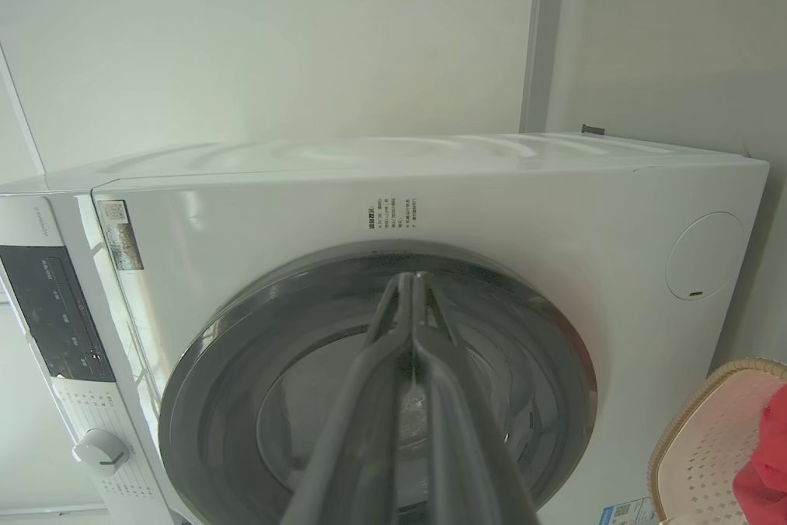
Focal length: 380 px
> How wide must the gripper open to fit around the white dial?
5.9 cm.
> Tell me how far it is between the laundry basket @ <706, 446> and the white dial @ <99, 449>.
73.7 cm.
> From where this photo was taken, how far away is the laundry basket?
43.3 cm.
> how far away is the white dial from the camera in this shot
45.5 cm.
